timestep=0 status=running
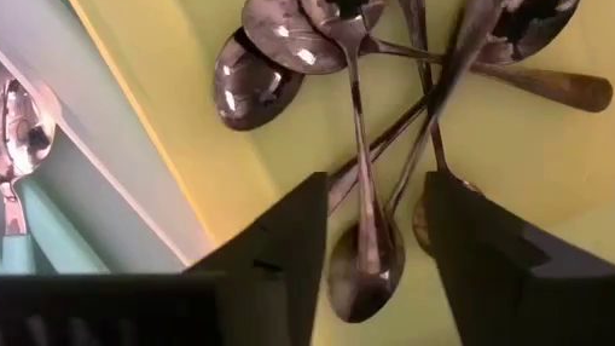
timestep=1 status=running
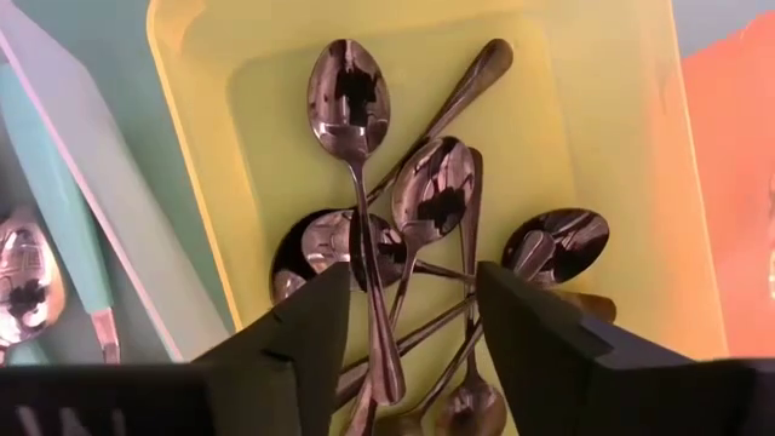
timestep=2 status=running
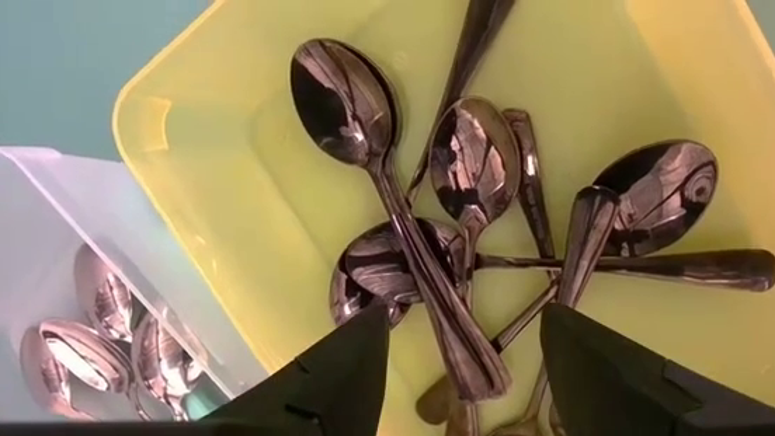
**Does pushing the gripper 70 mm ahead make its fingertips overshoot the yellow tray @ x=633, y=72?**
no

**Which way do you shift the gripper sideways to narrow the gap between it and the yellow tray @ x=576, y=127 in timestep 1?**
right

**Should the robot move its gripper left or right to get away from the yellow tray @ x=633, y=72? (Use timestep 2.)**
left

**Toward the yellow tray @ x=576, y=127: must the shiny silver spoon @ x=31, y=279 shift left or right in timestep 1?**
right

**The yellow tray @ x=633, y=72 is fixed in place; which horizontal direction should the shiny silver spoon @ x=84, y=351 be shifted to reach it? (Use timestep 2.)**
right

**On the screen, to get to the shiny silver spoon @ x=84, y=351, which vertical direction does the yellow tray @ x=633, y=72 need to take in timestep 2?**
down

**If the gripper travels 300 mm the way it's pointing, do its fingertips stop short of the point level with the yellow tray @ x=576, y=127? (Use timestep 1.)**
no

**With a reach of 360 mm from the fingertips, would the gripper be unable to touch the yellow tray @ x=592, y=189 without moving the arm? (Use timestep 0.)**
no

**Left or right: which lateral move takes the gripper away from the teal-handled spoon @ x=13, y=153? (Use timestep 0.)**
right

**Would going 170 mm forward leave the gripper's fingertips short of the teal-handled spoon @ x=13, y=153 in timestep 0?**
no

